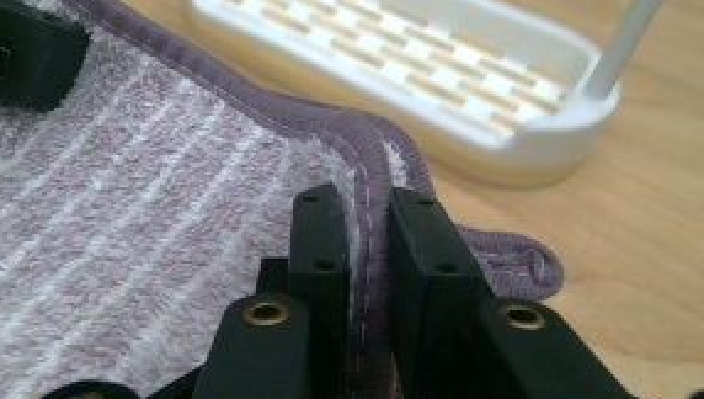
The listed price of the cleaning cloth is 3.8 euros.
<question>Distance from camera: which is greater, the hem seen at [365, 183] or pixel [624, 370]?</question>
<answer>Depth comparison of the hem seen at [365, 183] and pixel [624, 370]: the farther is pixel [624, 370].</answer>
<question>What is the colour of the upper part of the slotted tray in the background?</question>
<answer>The upper part of the slotted tray is white.</answer>
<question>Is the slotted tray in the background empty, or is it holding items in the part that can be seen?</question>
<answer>The visible part of the slotted tray is empty.</answer>
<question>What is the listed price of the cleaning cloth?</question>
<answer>3.8 euros</answer>
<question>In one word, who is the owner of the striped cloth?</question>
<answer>The photo does not show who owns the cloth, so I cannot tell.</answer>
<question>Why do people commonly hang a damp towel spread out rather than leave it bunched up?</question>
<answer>A spread-out towel exposes more of its surface to the air and therefore dries faster.</answer>
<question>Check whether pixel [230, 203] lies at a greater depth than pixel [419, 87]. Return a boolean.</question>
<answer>false</answer>
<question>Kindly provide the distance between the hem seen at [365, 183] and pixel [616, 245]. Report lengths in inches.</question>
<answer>Measured in 3D, the distance from the hem seen at [365, 183] to pixel [616, 245] is 4.1 in.</answer>
